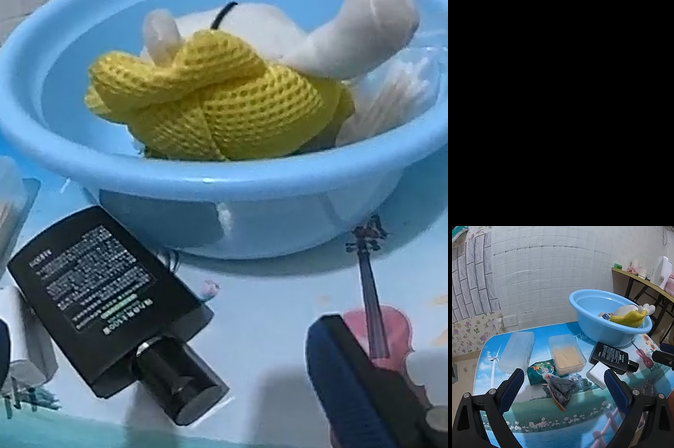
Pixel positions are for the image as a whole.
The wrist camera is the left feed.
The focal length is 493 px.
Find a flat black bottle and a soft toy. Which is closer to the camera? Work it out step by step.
Flat black bottle: at (113, 297), depth ≈ 21.0 cm
Soft toy: at (245, 98), depth ≈ 15.0 cm
Depths: 15.0 < 21.0
Closer: soft toy
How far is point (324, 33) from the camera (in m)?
0.142
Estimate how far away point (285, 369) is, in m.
0.194
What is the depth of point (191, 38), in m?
0.137
